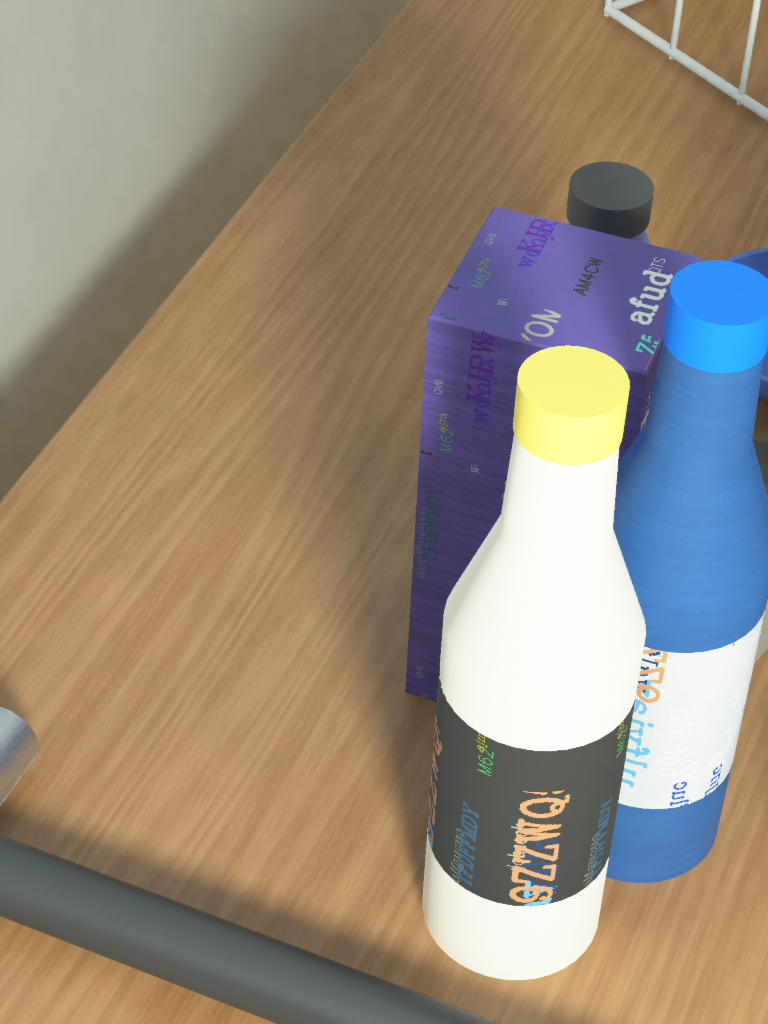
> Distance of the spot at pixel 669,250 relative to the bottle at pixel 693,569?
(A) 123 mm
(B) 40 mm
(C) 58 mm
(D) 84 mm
(A) 123 mm
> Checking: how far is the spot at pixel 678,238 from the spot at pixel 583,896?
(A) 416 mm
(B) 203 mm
(A) 416 mm
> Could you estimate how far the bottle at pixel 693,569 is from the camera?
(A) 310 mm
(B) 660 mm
(B) 660 mm
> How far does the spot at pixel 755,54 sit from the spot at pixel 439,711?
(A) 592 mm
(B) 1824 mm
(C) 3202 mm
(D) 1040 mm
(A) 592 mm
